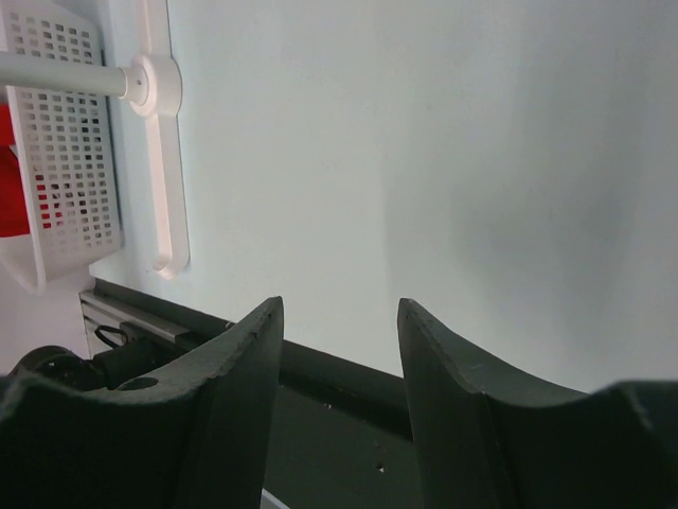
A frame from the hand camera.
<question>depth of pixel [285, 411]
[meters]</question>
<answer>0.353 meters</answer>
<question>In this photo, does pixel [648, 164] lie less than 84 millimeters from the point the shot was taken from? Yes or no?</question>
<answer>No</answer>
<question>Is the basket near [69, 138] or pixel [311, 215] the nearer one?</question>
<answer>Pixel [311, 215]</answer>
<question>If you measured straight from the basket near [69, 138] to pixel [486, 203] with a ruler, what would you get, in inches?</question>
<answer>18.5 inches</answer>
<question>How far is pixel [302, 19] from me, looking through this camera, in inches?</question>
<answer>10.5 inches</answer>
